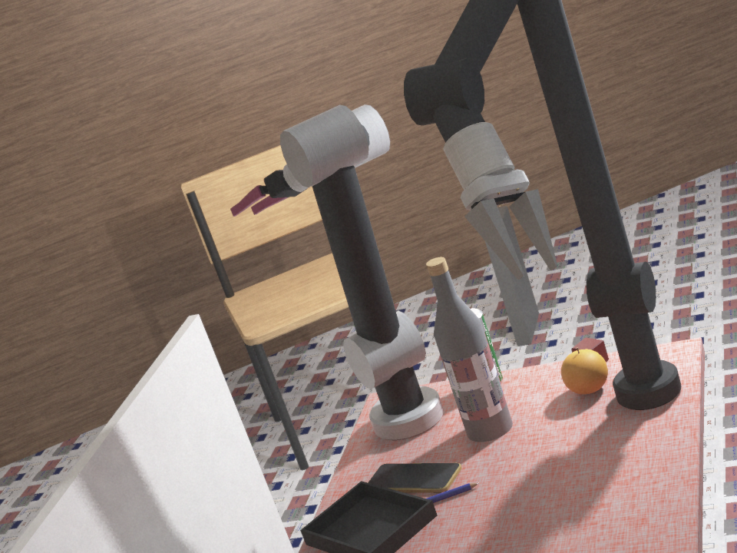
The breadth of the bottle is about 0.08 metres.
In real life, the bottle is about 0.31 metres long.
The straight-line distance between the pen @ (452,492) and the tray @ (369,521) is 0.13 metres.
The distance from the camera to the tray is 1.97 metres.
